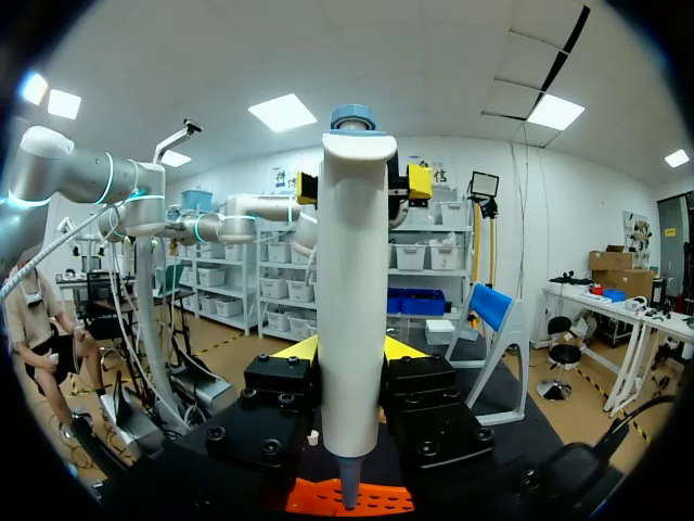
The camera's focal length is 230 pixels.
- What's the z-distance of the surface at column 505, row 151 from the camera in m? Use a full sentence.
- In this image, the depth of the surface at column 505, row 151 is roughly 2.29 m.
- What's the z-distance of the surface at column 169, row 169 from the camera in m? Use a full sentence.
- In this image, the depth of the surface at column 169, row 169 is roughly 3.29 m.
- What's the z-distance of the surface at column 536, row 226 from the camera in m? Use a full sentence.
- In this image, the depth of the surface at column 536, row 226 is roughly 2.19 m.
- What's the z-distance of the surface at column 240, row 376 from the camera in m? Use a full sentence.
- In this image, the depth of the surface at column 240, row 376 is roughly 1.63 m.
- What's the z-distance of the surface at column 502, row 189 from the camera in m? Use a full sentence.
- In this image, the depth of the surface at column 502, row 189 is roughly 2.32 m.
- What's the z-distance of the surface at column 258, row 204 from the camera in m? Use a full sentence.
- In this image, the depth of the surface at column 258, row 204 is roughly 0.79 m.
